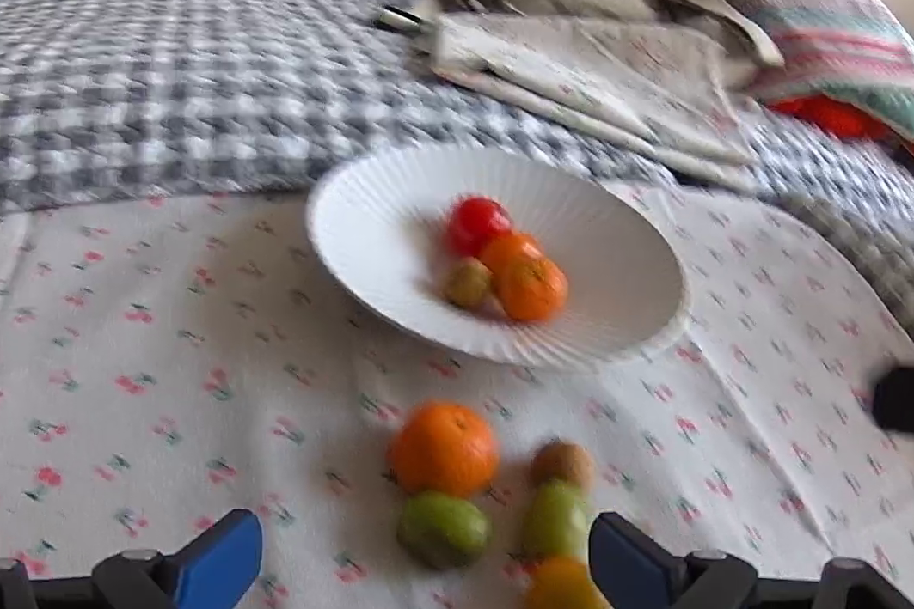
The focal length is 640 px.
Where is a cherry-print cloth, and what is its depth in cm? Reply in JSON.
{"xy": [54, 392], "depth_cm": 27.1}
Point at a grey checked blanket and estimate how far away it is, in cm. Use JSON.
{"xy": [125, 89], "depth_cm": 38.7}
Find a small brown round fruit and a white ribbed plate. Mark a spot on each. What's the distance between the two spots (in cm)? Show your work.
Small brown round fruit: pixel (565, 461), depth ≈ 26.9 cm
White ribbed plate: pixel (374, 217), depth ≈ 37.6 cm
Offset across the image ≈ 15.9 cm
Depth offset = 37.6 − 26.9 = 10.7 cm
Total distance = √(offset across the image² + depth offset²) = √(15.9² + 10.7²) = 19.2 cm
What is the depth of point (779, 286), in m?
0.431
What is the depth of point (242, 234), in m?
0.376
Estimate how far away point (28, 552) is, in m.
0.212
